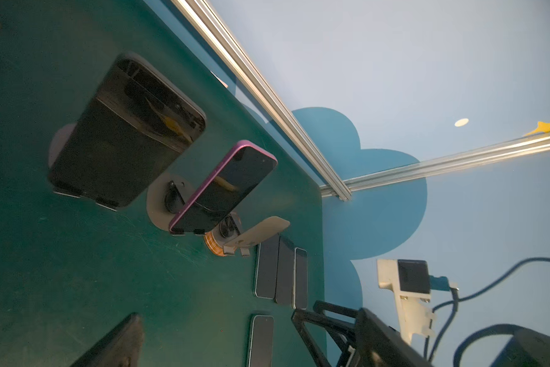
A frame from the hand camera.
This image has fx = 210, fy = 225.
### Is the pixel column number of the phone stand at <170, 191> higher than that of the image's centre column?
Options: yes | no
no

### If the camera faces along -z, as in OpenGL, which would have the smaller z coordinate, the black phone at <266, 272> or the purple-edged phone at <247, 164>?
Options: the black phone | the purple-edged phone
the black phone

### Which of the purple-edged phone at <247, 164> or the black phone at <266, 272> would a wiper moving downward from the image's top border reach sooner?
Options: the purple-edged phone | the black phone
the purple-edged phone

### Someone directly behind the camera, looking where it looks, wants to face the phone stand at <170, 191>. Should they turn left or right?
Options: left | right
left

